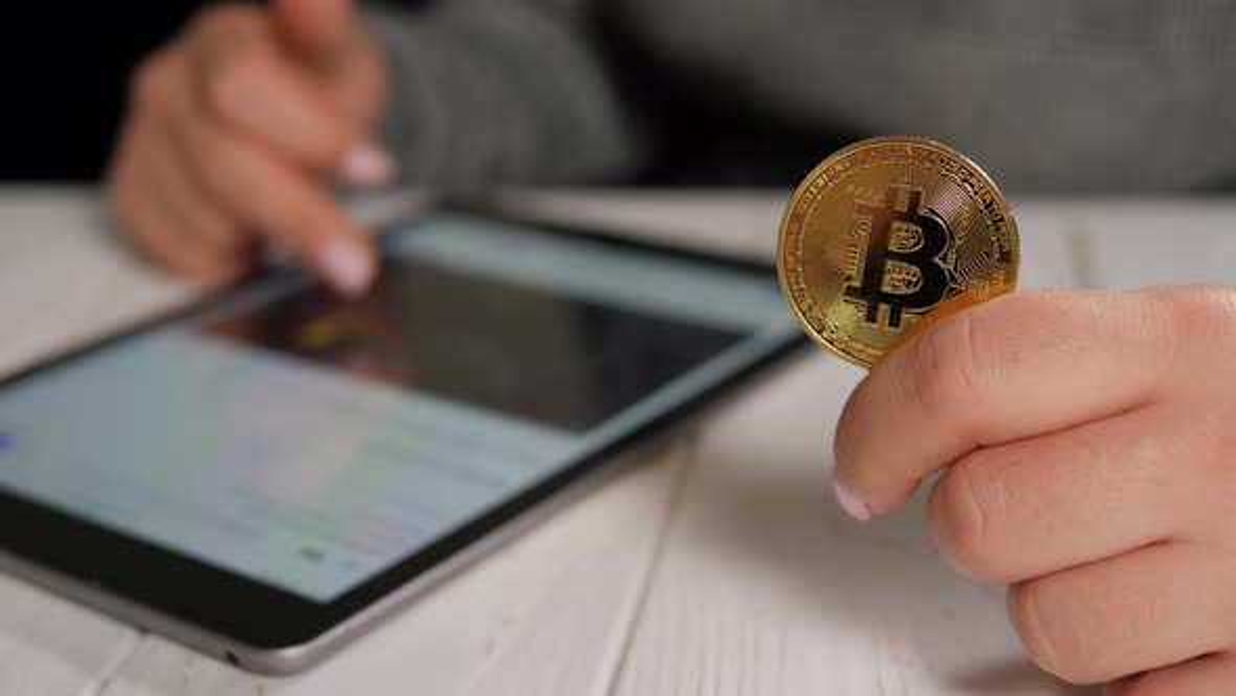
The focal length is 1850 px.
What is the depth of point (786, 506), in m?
0.38
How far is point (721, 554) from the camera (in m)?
0.36
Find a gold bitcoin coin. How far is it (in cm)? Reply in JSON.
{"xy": [893, 244], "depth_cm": 30.4}
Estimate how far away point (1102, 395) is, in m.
0.29
